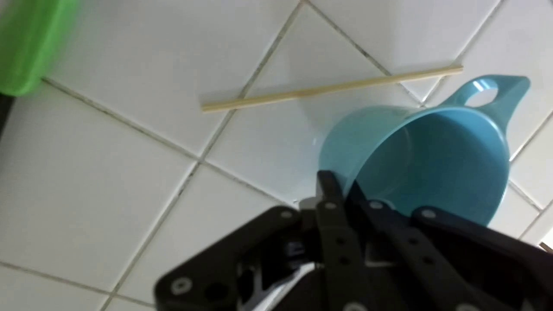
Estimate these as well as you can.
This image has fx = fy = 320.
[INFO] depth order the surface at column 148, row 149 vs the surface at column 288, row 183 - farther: The surface at column 288, row 183
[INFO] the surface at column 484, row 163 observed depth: 16.5 cm
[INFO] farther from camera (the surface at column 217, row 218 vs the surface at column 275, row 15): The surface at column 217, row 218
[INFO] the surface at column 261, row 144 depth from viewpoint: 20.6 cm
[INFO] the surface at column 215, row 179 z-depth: 20.6 cm
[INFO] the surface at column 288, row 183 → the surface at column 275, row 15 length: 10.8 cm
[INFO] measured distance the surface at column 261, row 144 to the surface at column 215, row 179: 3.8 cm
